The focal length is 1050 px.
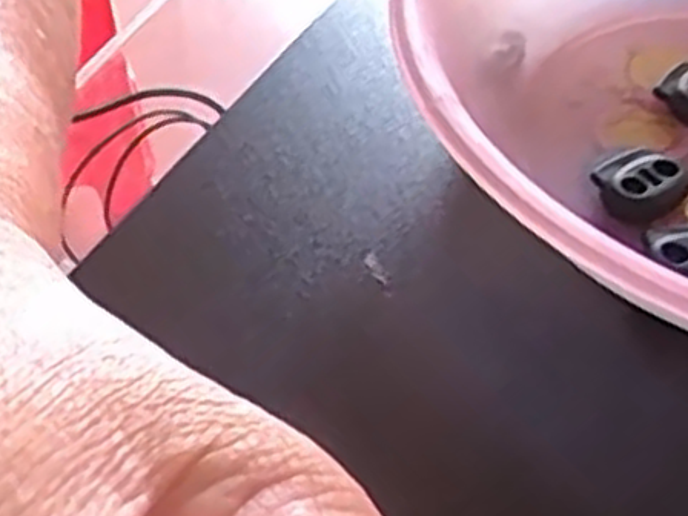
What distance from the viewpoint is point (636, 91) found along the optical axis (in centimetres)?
28.6

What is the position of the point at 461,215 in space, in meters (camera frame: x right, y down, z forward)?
(0.029, -0.010, 0.270)

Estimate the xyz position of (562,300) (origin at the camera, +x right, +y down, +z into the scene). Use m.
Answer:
(0.051, 0.011, 0.252)

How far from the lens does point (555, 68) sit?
0.958ft

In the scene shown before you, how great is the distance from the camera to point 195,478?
0.111m

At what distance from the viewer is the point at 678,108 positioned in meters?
0.277

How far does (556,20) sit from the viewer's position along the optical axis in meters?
0.305

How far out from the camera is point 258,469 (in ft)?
0.373

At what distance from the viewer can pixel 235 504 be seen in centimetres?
11.0

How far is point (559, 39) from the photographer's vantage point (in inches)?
11.83

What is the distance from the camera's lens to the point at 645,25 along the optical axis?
0.310 meters
